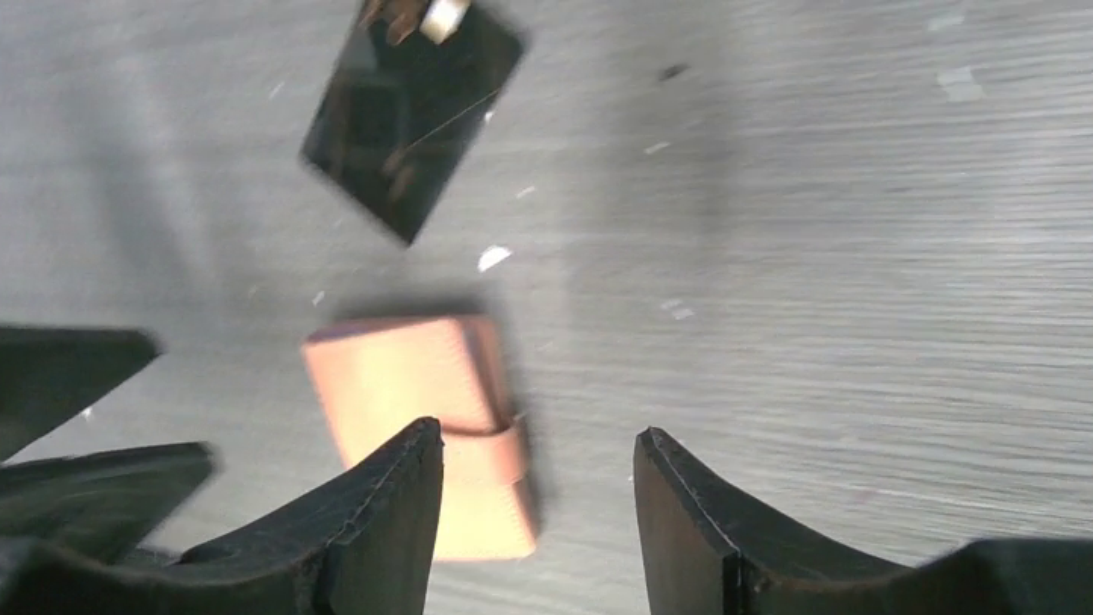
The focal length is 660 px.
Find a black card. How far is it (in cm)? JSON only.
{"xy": [415, 87], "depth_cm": 21.3}
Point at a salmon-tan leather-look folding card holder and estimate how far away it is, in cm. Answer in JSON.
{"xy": [401, 370], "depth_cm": 24.0}
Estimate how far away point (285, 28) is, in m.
0.22
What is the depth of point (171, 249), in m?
0.28
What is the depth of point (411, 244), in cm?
23.9
